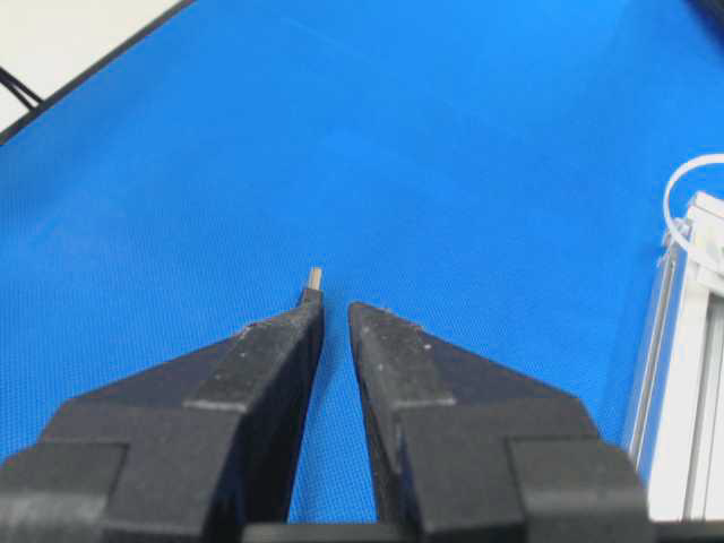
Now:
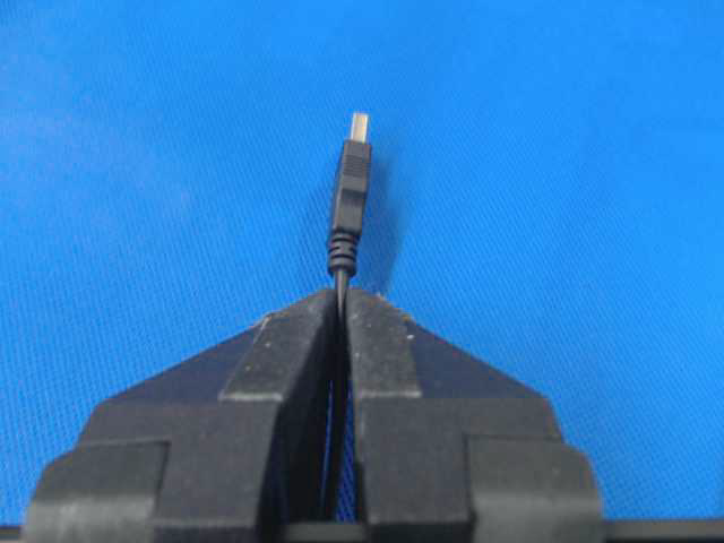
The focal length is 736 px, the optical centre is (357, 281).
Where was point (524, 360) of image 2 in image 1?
hidden
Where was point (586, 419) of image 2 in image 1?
hidden
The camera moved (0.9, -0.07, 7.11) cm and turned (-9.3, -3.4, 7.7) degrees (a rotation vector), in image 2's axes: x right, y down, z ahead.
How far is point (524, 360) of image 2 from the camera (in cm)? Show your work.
Same point in image 1: hidden, so can't triangulate
Depth by eye ≈ 16.5 cm
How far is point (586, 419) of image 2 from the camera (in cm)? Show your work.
Same point in image 1: hidden, so can't triangulate
Depth by eye ≈ 15.9 cm
